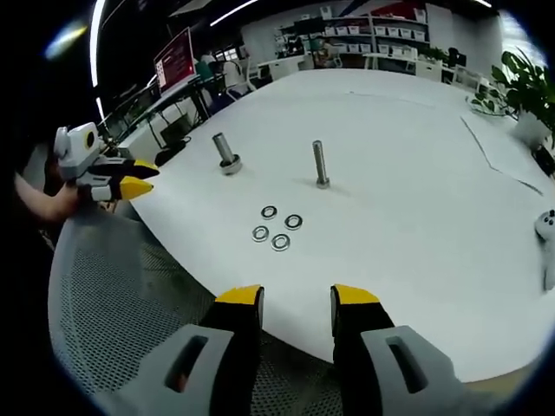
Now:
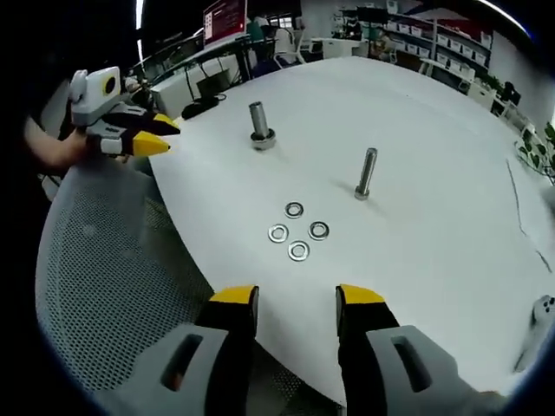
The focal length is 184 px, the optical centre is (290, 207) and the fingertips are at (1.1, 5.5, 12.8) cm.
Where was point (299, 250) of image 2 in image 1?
[280, 242]
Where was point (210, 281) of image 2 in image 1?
[209, 289]
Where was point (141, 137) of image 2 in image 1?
[127, 181]
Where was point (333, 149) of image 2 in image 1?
[292, 156]
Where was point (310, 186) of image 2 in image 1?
[279, 190]
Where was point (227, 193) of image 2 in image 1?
[209, 215]
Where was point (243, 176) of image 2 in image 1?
[220, 198]
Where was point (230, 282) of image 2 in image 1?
[228, 284]
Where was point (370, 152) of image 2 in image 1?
[316, 144]
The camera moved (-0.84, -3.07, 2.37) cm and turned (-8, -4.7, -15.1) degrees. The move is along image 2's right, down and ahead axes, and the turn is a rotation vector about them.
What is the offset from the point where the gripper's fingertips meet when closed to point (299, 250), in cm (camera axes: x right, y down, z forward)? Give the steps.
Same point in image 1: (280, 242)
Lens distortion: small
Without the rotation = (280, 242) rotated by (8, 4.7, 15.1) degrees = (290, 214)
Shift in y = 214 - 250 = -36 px
Pixels from centre = 214 - 207 = 7 px
Depth = (focal length * move down - pixels from centre * move ahead) / shift = (184 * (-3.07) - 7 * 2.37) / (-36) = (-564.88 - 16.59) / (-36) = -581.47 / (-36) = 16.2 cm
Right of the camera = (x - centre x) * depth / focal length = (299 - 290) * 16.2 / 184 = 0.8 cm
Down from the camera = (y - centre y) * depth / focal length = (250 - 207) * 16.2 / 184 = 3.8 cm
Offset = (right, down, depth) - fingertips = (0.8, 3.8, 16.2) - (1.1, 5.5, 12.8) = (-0.3, -1.7, 3.4) cm
Between the fingers? no
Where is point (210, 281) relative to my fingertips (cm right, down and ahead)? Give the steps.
Same point in image 1: (209, 289)
Lens distortion: large, but it has little effect on this depth
Without the rotation = (209, 289) rotated by (8, 4.7, 15.1) degrees = (215, 238)
Shift in y = 238 - 281 = -43 px
Pixels from centre = 238 - 207 = 31 px
Depth = (focal length * move down - pixels from centre * move ahead) / shift = (184 * (-3.07) - 31 * 2.37) / (-43) = (-564.88 - 73.47) / (-43) = -638.35 / (-43) = 14.8 cm
Right of the camera ≈ -7.4 cm
Down from the camera ≈ 6.8 cm
Offset = (right, down, depth) - fingertips = (-7.4, 6.8, 14.8) - (1.1, 5.5, 12.8) = (-8.5, 1.3, 2.0) cm
Between the fingers? no
